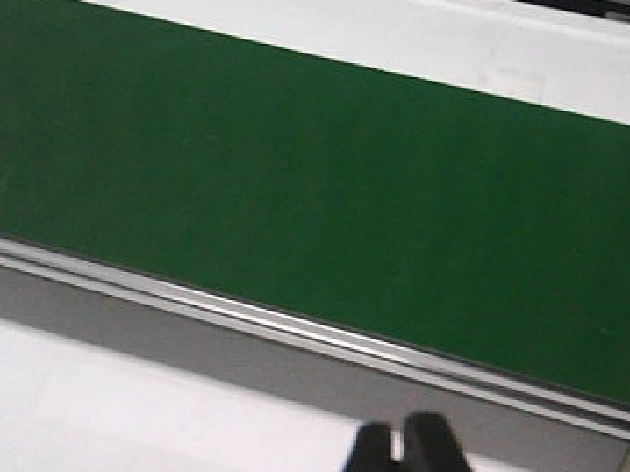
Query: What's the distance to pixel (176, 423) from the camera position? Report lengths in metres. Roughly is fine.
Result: 0.39
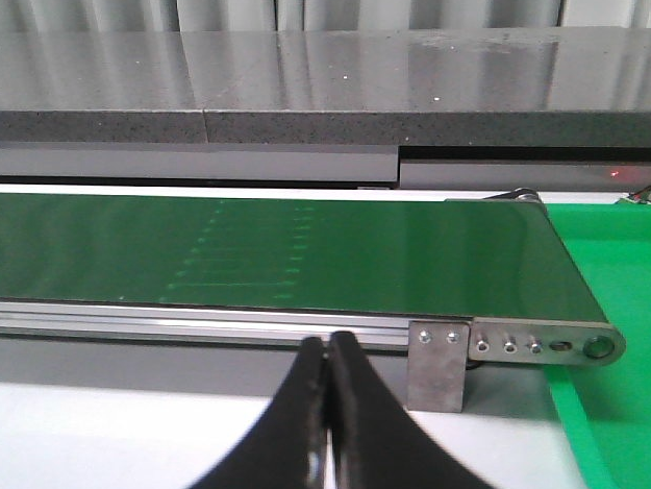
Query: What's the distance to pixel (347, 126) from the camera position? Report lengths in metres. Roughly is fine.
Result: 0.57
